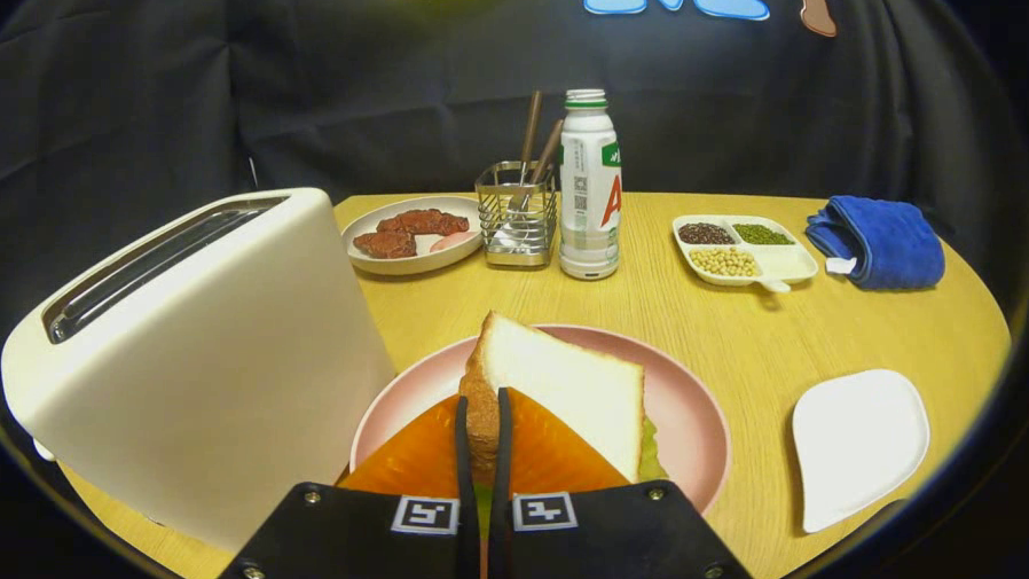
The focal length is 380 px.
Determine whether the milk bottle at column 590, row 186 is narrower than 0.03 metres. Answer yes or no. No.
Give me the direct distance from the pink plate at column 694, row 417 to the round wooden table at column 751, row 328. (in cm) 13.9 centimetres.
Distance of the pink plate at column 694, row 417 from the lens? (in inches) 7.3 inches.
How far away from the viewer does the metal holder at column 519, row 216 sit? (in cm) 41.1 centimetres.
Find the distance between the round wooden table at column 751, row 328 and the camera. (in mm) 268 millimetres.
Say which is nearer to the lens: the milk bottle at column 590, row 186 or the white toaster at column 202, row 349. The white toaster.
